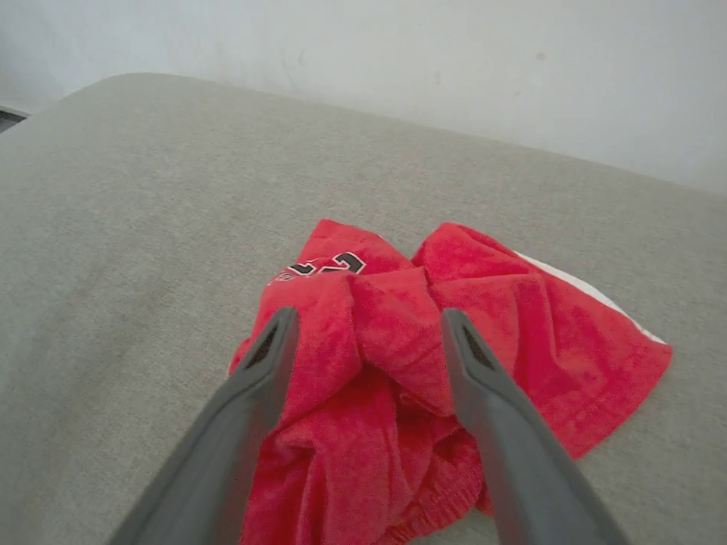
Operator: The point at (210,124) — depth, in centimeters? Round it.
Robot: 44
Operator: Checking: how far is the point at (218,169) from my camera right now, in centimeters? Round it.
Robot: 37
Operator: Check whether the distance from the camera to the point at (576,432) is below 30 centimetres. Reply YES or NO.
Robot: YES
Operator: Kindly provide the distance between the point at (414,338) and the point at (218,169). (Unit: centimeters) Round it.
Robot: 30
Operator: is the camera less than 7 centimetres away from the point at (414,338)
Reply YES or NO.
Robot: NO
